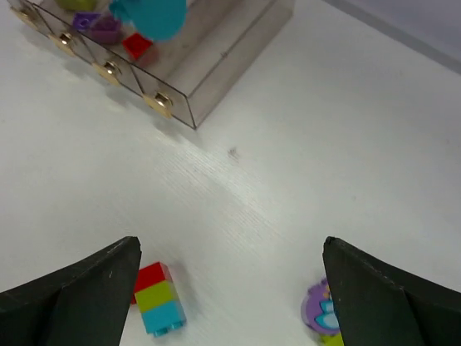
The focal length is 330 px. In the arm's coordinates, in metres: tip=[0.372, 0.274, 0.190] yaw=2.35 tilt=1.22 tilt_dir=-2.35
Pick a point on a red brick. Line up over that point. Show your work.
Red brick: at (139, 46)
Going straight down, the gripper lands at: (240, 286)
Offset right in the picture ≈ -0.123 m
Offset up in the picture ≈ 0.290 m
Picture right, in the arm's axes = (cos(yaw), sin(yaw)) = (cos(2.35), sin(2.35)) = (-0.703, 0.711)
Picture up, in the arm's axes = (-sin(yaw), cos(yaw)) = (-0.711, -0.703)
Move = offset right × picture right + offset up × picture up = -0.123 × (-0.703, 0.711) + 0.290 × (-0.711, -0.703) = (-0.120, -0.291) m
New position = tip + move = (0.372, 0.274) + (-0.120, -0.291) = (0.252, -0.017) m
Distance to move = √((-0.120)² + (-0.291)²) = 0.315 m
Already lined up (within 0.02 m)? 0.315 ≥ 0.02, so no
